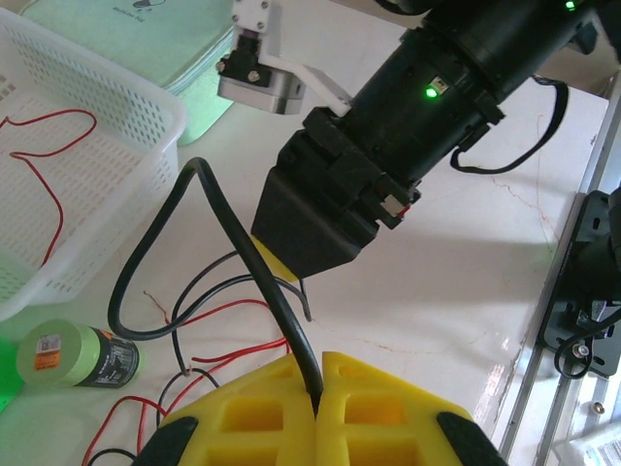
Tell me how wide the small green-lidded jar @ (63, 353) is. 1.9 in.
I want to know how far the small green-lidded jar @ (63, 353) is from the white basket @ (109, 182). 9.5 in.
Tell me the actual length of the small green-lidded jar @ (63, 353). 4.1 in.
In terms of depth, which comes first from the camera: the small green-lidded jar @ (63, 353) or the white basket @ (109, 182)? The small green-lidded jar.
